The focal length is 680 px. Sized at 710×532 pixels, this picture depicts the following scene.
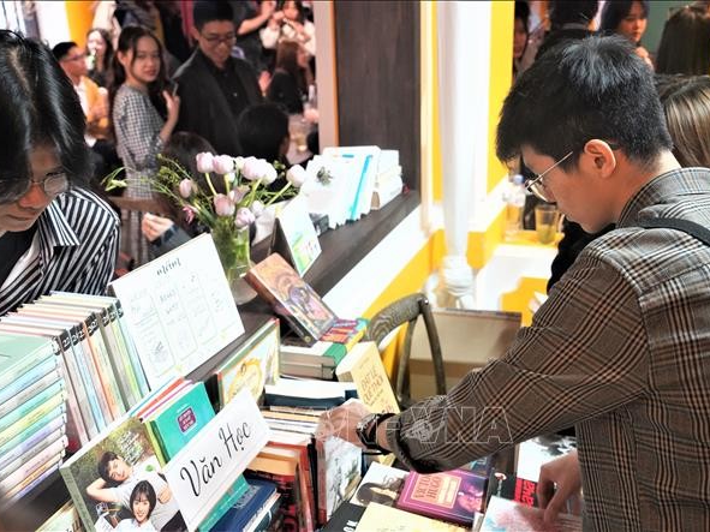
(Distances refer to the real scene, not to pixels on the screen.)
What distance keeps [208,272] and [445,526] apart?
0.76 meters

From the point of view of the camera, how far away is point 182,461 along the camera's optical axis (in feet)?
3.81

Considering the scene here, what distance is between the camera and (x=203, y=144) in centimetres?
226

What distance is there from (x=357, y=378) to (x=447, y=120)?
163 centimetres

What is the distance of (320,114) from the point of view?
3.11m

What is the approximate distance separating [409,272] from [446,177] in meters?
0.49

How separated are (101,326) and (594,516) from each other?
0.88 meters

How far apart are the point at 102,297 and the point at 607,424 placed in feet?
2.89

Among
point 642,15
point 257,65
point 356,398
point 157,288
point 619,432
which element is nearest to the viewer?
point 619,432

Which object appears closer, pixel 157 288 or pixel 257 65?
pixel 157 288

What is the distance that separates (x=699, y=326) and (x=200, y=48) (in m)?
3.27

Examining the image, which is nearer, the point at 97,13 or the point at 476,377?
the point at 476,377

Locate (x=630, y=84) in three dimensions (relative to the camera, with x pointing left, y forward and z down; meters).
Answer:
(-0.41, 1.01, -0.27)

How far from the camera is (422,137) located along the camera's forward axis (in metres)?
3.13

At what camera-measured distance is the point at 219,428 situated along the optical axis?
4.11ft

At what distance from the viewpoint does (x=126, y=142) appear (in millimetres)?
3616

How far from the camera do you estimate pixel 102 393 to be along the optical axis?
116cm

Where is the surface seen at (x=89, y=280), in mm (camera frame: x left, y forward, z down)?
(554, 1421, 30)

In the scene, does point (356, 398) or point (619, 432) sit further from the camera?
point (356, 398)

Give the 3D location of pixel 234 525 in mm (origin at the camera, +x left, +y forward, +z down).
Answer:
(224, 1267, 485)

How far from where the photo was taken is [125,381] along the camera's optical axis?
1217 millimetres

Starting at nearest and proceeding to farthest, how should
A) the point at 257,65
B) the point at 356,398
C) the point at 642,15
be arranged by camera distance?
the point at 356,398 < the point at 642,15 < the point at 257,65

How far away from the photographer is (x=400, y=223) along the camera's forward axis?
9.79ft
